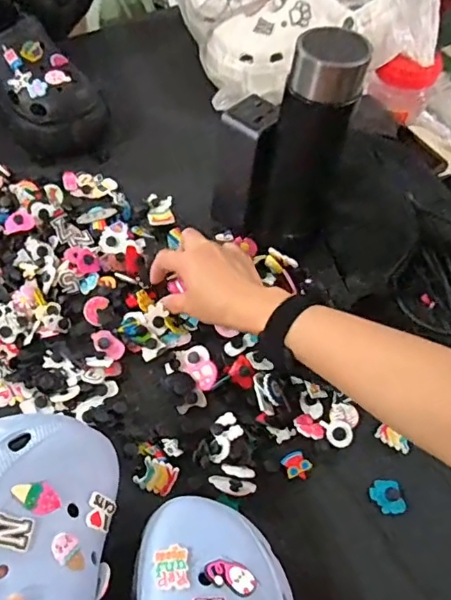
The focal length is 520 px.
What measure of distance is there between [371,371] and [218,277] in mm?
155

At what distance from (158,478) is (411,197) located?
14.46 inches

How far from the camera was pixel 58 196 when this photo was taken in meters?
0.604

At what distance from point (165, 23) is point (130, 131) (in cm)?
23.1

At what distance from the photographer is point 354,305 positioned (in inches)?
21.42

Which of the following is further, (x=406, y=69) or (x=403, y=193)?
(x=406, y=69)

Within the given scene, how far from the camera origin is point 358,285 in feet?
1.799

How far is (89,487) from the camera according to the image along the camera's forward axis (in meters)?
0.322

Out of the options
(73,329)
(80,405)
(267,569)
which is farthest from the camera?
(73,329)

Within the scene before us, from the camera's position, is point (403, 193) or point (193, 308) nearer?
point (193, 308)

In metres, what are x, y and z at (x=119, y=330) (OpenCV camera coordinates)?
(-0.101, 0.029, 0.488)

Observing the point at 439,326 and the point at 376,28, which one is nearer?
the point at 439,326

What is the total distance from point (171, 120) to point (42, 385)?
1.452 feet

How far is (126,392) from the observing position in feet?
1.530

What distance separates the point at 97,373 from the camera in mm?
464

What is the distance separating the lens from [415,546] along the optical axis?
1.342 feet

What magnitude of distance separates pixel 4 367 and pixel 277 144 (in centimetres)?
32.5

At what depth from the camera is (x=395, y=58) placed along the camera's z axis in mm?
794

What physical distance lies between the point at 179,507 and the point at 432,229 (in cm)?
37.8

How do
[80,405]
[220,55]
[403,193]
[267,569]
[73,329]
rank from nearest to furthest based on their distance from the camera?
1. [267,569]
2. [80,405]
3. [73,329]
4. [403,193]
5. [220,55]

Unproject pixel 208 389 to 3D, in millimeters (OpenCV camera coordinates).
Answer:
(-16, 81, 468)

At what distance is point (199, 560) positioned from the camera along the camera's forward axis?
0.307 meters

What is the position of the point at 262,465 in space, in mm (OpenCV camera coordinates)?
(31, 140, 432)
